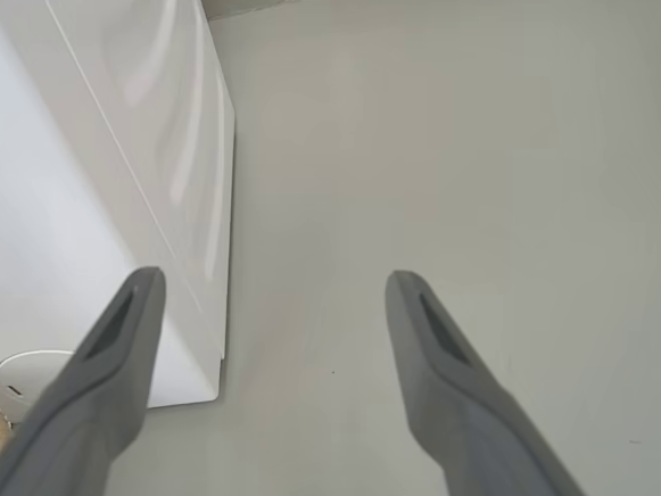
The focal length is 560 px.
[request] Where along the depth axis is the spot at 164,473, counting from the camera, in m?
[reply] Somewhere near 0.44 meters.
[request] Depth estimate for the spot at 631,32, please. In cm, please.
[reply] It's 72 centimeters away.
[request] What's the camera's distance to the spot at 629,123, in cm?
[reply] The depth is 62 centimeters.
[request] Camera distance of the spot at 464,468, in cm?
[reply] Maybe 8 centimeters.
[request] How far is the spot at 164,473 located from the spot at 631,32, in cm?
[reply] It's about 72 centimeters.
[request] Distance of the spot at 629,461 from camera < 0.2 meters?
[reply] No.
